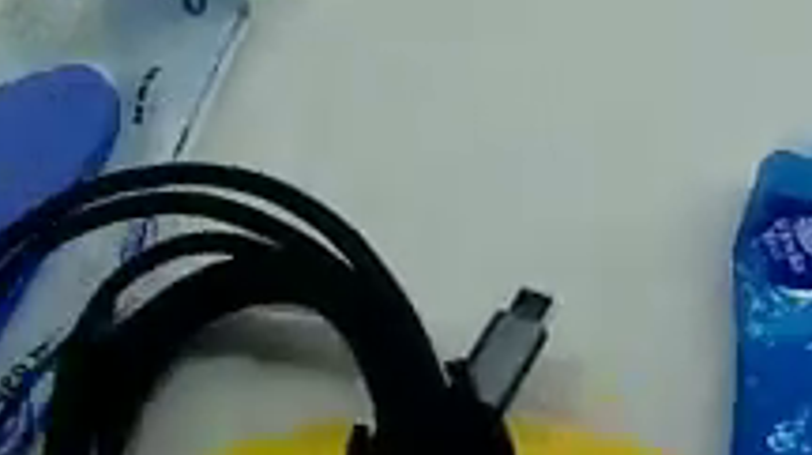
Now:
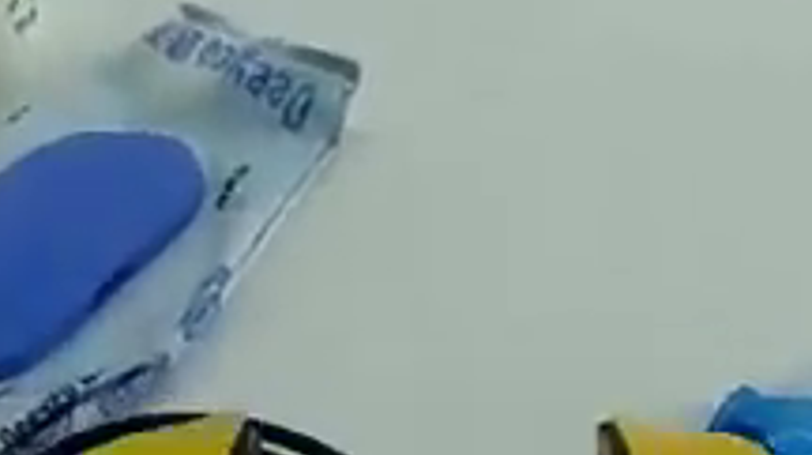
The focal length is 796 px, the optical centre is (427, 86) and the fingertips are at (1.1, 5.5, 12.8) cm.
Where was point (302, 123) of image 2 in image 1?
[205, 3]
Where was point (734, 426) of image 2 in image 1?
[771, 209]
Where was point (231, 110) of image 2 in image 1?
[129, 16]
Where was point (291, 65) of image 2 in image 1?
out of view
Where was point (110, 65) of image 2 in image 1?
[3, 15]
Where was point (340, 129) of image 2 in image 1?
out of view
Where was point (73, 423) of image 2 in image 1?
[32, 402]
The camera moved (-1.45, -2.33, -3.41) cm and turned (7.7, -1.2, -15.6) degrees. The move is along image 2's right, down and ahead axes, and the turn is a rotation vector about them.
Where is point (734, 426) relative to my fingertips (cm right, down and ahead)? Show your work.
In image 1: (771, 209)
Lens distortion: too large to triangulate
Depth by eye ≈ 16.9 cm
Right of the camera ≈ 7.4 cm
Down from the camera ≈ 8.2 cm
From the fingertips = (right, down, depth) - fingertips = (7.4, 8.2, 16.9) - (1.1, 5.5, 12.8) = (6.3, 2.7, 4.1) cm
Is that point where the fingertips would close? no
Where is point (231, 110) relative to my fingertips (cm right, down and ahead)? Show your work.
In image 1: (129, 16)
Lens distortion: too large to triangulate
Depth by eye ≈ 27.8 cm
Right of the camera ≈ -7.0 cm
Down from the camera ≈ 0.9 cm
From the fingertips = (right, down, depth) - fingertips = (-7.0, 0.9, 27.8) - (1.1, 5.5, 12.8) = (-8.1, -4.6, 15.0) cm
Is that point where the fingertips would close? no
